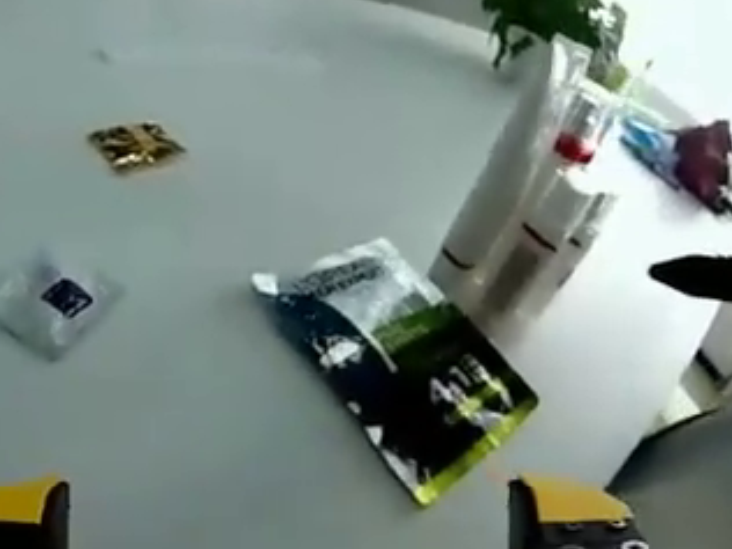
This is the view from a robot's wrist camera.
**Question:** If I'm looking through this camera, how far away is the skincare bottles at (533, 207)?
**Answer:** Approx. 10.8 inches.

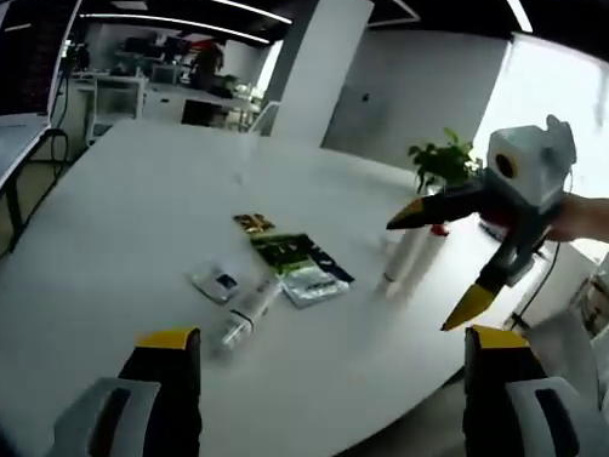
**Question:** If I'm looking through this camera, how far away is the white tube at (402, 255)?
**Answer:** Approx. 13.9 inches.

